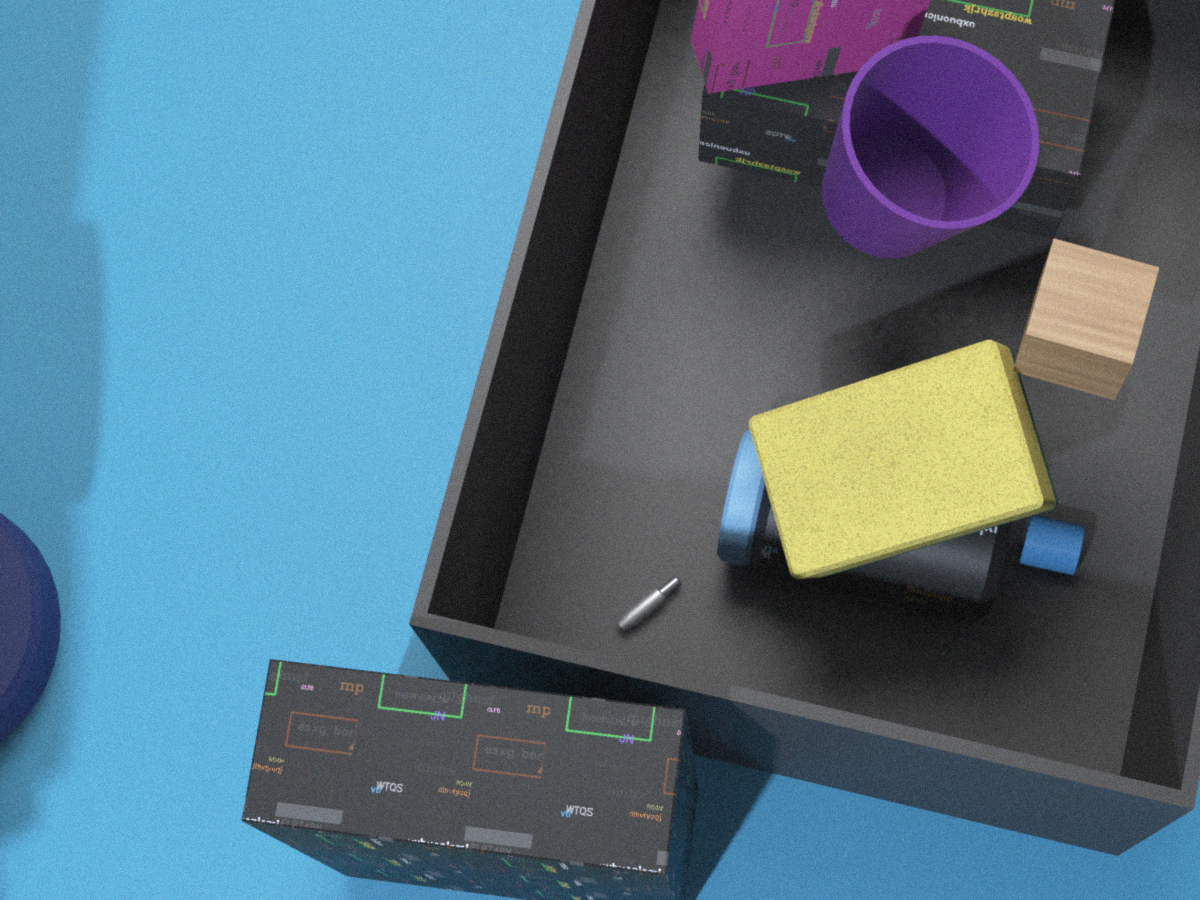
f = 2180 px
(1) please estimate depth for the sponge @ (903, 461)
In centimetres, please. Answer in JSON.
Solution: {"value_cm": 89.2}
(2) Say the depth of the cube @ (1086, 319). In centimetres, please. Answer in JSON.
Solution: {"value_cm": 85.8}
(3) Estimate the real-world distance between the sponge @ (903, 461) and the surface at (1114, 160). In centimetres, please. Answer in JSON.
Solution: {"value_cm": 24.4}
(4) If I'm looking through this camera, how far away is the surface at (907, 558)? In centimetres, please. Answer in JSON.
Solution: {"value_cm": 93.7}
